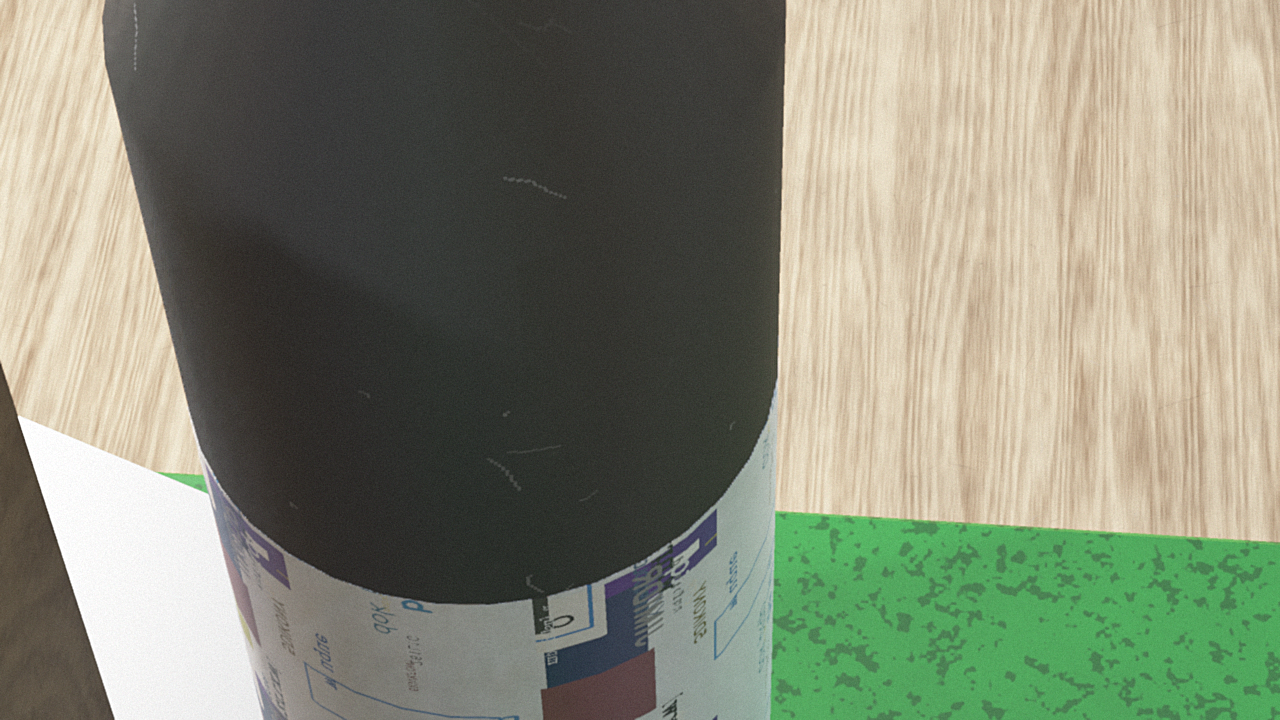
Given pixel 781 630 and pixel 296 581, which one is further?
pixel 781 630

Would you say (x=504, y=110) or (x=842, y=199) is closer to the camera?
(x=504, y=110)

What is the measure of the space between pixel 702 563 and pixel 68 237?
1.236 metres

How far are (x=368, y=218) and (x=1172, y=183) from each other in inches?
52.02

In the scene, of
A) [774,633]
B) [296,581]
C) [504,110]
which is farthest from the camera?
[774,633]

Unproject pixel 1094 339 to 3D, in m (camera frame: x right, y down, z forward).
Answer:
(0.230, -0.010, 1.605)

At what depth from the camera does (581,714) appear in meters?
0.476

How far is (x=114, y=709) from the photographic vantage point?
2.015 ft

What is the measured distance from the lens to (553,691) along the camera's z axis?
1.534 feet

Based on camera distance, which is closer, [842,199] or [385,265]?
[385,265]

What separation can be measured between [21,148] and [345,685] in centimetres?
126.1

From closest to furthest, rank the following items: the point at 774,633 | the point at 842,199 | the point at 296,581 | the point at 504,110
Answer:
the point at 504,110, the point at 296,581, the point at 774,633, the point at 842,199

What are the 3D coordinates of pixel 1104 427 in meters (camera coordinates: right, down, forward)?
(0.230, 0.033, 1.574)

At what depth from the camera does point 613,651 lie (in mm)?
465

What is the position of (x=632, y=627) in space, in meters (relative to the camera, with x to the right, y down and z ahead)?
(-0.001, 0.039, 0.462)

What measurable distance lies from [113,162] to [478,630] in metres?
1.269

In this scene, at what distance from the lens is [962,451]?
156.7 centimetres

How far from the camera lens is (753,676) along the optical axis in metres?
0.515

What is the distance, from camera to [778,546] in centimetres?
63.5

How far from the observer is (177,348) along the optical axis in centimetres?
44.0

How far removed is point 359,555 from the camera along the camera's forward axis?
44.0 cm

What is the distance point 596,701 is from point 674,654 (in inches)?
0.54

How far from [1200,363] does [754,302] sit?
47.05 inches
